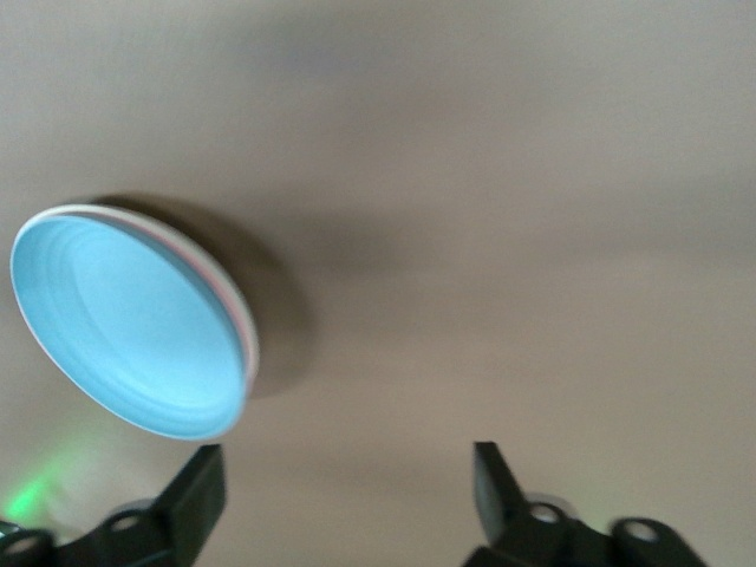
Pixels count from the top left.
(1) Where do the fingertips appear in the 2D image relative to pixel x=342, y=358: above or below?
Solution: below
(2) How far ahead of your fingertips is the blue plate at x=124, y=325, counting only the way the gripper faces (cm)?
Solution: 20.5
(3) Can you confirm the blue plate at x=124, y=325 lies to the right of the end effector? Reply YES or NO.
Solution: NO
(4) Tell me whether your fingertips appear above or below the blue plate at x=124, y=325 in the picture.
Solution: below
